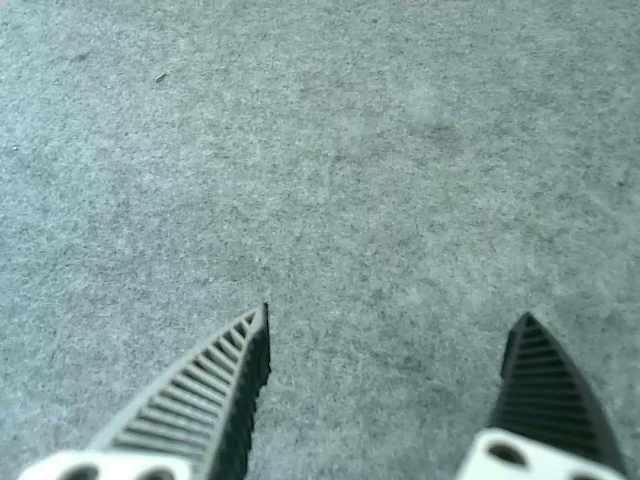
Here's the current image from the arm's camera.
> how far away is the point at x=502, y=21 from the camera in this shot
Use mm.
254 millimeters
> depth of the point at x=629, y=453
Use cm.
17.5 centimeters
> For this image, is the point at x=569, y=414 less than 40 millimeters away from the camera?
Nope
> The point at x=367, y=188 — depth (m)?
0.223 meters
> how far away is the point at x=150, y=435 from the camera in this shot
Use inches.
3.1 inches
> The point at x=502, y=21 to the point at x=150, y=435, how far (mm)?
270 millimeters
